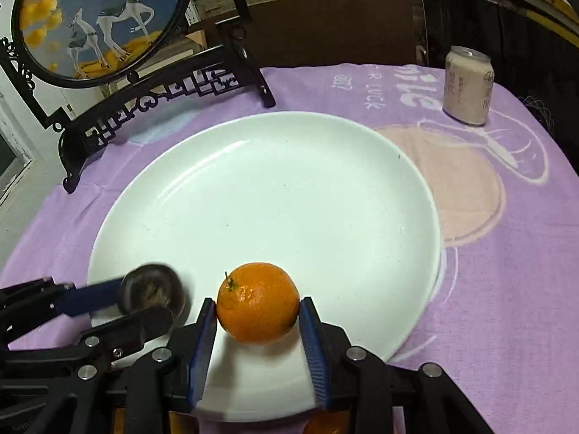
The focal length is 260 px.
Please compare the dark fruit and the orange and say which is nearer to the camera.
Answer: the orange
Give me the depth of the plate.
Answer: 21.3 cm
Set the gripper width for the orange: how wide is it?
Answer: 3.9 cm
